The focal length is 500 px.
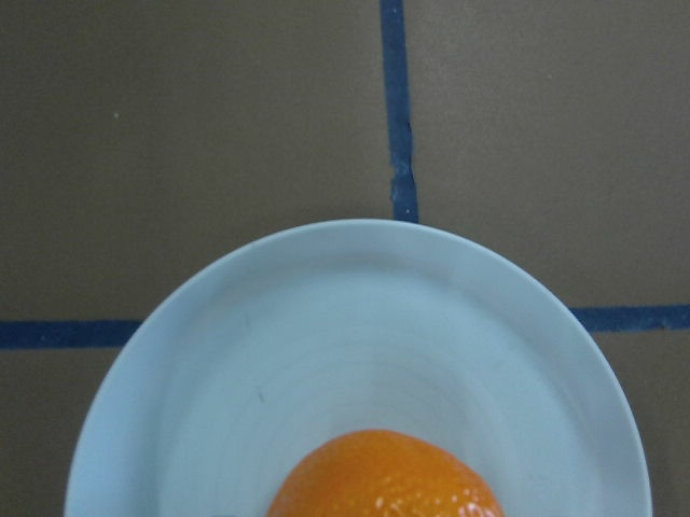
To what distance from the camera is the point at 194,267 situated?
0.191m

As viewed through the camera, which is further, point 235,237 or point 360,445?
point 235,237

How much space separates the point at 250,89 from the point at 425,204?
85mm

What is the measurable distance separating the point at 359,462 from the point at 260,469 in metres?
0.039

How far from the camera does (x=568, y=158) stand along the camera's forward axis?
0.207 m

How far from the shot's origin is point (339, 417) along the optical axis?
18.2 centimetres

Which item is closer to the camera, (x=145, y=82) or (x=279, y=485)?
(x=279, y=485)

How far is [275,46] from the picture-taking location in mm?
206

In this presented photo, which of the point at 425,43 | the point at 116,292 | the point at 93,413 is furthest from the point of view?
the point at 425,43

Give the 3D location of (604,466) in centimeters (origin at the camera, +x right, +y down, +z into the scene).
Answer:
(9.4, 7.6, 18.1)

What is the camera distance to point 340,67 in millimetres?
207

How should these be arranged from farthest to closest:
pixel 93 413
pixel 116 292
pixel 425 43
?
pixel 425 43, pixel 116 292, pixel 93 413

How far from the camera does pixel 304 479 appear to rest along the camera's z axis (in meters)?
0.168

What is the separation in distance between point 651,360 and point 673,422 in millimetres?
25

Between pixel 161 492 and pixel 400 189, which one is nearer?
pixel 161 492

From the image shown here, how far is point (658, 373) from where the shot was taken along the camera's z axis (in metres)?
0.195

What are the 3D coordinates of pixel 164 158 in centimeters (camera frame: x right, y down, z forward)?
(-7.1, -3.8, 19.5)

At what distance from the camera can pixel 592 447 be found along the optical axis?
18.2 cm

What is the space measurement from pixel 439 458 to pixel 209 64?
0.574 feet

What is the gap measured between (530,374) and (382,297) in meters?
0.063

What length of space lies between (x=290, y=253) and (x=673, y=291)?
0.505 feet

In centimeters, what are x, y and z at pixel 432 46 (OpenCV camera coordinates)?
(3.7, -8.9, 21.1)

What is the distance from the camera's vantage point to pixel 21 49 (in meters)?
0.196
